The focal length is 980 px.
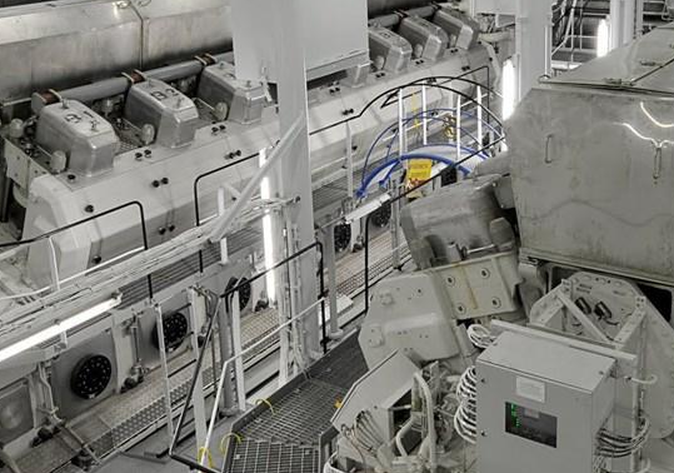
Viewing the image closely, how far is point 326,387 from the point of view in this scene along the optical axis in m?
5.60

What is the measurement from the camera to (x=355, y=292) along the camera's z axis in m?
8.38

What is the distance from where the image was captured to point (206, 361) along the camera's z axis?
7.78 metres

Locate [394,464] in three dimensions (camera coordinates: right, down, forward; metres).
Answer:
(0.24, 0.96, 4.11)

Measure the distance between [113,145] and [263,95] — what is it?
5.36ft

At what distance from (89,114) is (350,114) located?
300cm

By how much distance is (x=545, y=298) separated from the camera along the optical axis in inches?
147

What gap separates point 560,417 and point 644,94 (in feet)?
4.20

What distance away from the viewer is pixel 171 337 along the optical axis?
26.0 feet

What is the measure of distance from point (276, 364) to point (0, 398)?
1946 millimetres

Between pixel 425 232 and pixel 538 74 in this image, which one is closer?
pixel 425 232

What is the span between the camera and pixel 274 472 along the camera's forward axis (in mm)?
4791

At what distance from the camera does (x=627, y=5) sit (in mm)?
10637

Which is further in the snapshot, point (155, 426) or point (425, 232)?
point (155, 426)

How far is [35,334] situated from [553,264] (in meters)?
2.66

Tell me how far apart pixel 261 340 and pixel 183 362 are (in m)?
1.14

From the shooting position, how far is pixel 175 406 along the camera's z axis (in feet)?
23.7

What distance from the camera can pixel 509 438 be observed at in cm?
323

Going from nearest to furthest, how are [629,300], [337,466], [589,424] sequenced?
[589,424] < [629,300] < [337,466]

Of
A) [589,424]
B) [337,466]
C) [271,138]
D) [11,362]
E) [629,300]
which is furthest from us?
[271,138]

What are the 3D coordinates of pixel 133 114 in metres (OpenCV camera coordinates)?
(-1.70, -1.02, 8.32)

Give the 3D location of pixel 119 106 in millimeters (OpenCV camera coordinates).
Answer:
(-1833, -1093, 8411)

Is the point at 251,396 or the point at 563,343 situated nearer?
the point at 563,343
